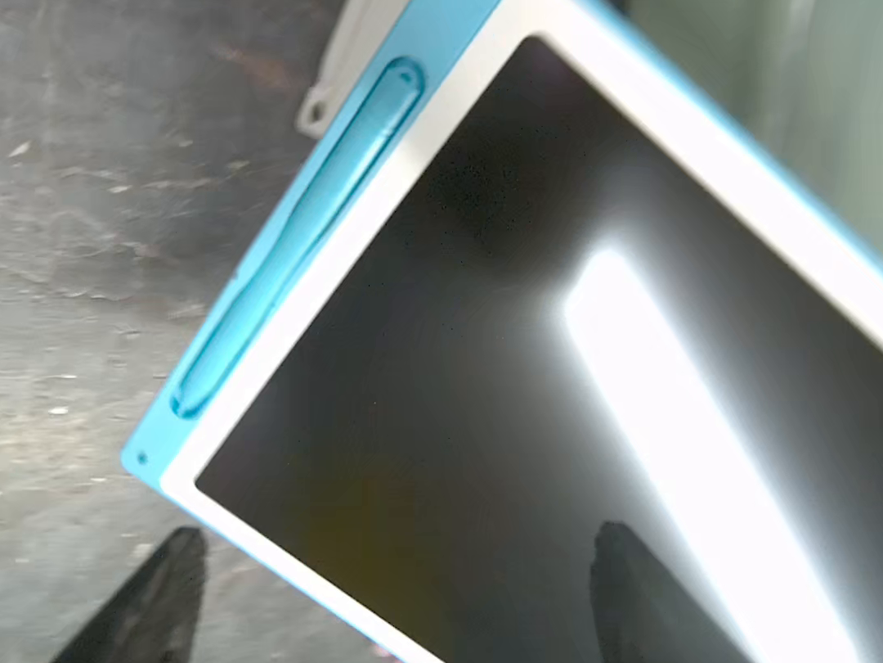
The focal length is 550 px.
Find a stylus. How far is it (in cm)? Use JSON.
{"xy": [374, 125], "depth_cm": 11.6}
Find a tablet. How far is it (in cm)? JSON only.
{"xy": [560, 401], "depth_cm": 13.8}
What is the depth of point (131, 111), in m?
0.19
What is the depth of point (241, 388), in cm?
13.4
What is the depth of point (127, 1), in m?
0.18
